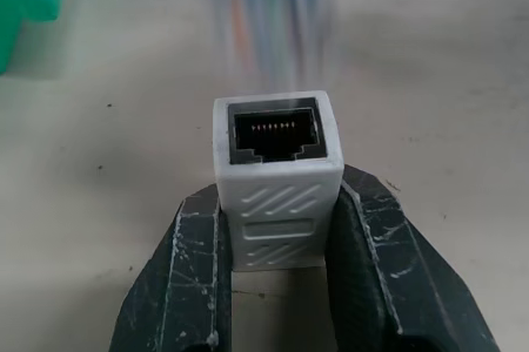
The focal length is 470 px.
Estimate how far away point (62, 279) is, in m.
0.098
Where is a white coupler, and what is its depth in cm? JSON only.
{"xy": [276, 177], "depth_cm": 7.7}
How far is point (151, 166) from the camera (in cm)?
11.5
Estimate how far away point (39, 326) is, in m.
0.093
